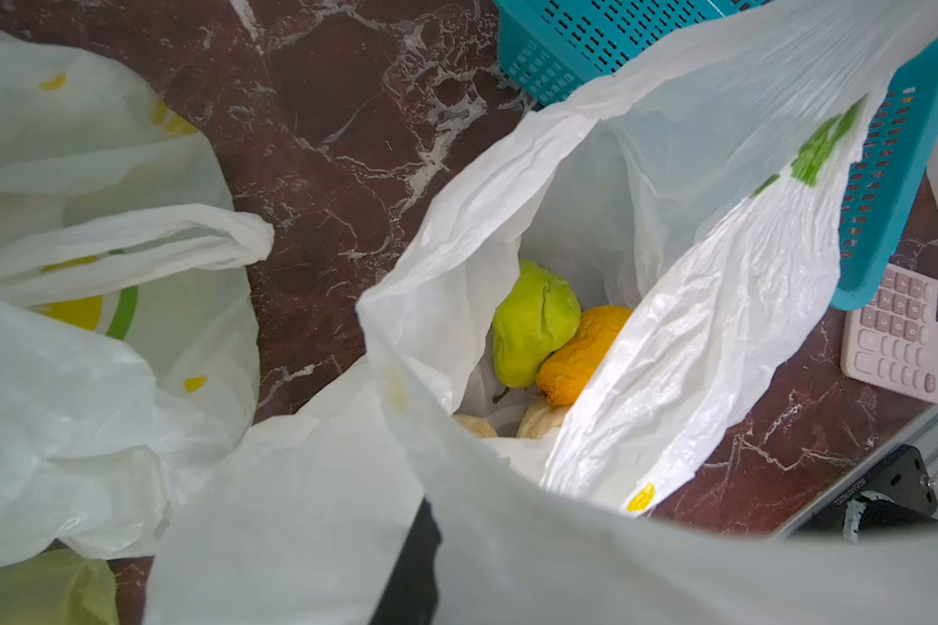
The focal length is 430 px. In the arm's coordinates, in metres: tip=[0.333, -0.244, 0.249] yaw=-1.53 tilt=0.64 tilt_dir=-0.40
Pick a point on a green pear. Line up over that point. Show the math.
Green pear: pixel (532, 322)
Where the gripper would land: (379, 364)
Error right in the image ≈ 0.097 m
Error up in the image ≈ 0.029 m
Image right, in the arm's axes = (cos(yaw), sin(yaw)) = (cos(-1.53), sin(-1.53)) = (0.041, -0.999)
Image up, in the arm's axes = (-sin(yaw), cos(yaw)) = (0.999, 0.041)
Move = error right * image right + error up * image up = 0.097 * (0.041, -0.999) + 0.029 * (0.999, 0.041) = (0.033, -0.096) m
Goal = tip + move = (0.333, -0.244) + (0.033, -0.096) = (0.366, -0.340) m
Distance to move = sqrt(0.033^2 + (-0.096)^2) = 0.102 m
Lined up before moving (within 0.02 m)? 0.102 >= 0.02, so no
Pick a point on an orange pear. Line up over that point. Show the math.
Orange pear: pixel (581, 350)
Where the gripper would land: (379, 364)
Error right in the image ≈ 0.132 m
Error up in the image ≈ 0.011 m
Image right, in the arm's axes = (cos(yaw), sin(yaw)) = (cos(-1.53), sin(-1.53)) = (0.041, -0.999)
Image up, in the arm's axes = (-sin(yaw), cos(yaw)) = (0.999, 0.041)
Move = error right * image right + error up * image up = 0.132 * (0.041, -0.999) + 0.011 * (0.999, 0.041) = (0.016, -0.131) m
Goal = tip + move = (0.333, -0.244) + (0.016, -0.131) = (0.349, -0.375) m
Distance to move = sqrt(0.016^2 + (-0.131)^2) = 0.132 m
Lined up before moving (within 0.02 m)? 0.132 >= 0.02, so no
